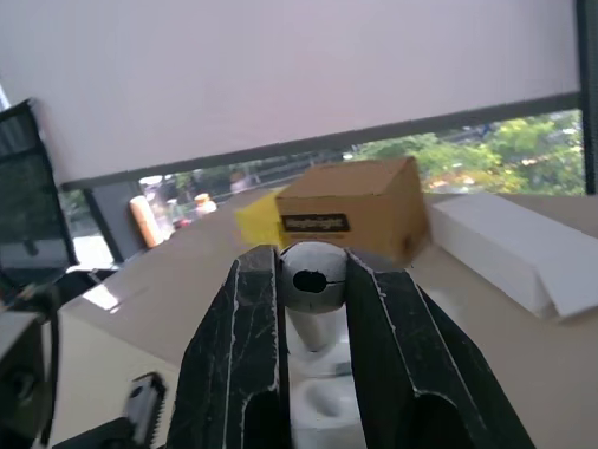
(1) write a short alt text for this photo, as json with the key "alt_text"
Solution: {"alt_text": "a robot gripper holding a small pale object above a table by a window"}
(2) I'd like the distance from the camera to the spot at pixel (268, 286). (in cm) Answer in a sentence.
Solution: Relative to the camera, the spot at pixel (268, 286) sits at a depth of 7.8 centimetres.
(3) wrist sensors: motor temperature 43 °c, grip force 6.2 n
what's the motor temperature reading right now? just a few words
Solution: 43 °c
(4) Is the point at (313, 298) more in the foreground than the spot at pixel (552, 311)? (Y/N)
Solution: Y
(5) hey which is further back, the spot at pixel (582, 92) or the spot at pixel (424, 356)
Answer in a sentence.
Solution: From the camera's viewpoint, the farther of the spot at pixel (582, 92) and the spot at pixel (424, 356) is the spot at pixel (582, 92).
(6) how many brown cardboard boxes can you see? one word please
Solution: one
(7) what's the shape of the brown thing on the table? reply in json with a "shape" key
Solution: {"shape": "box-shaped"}
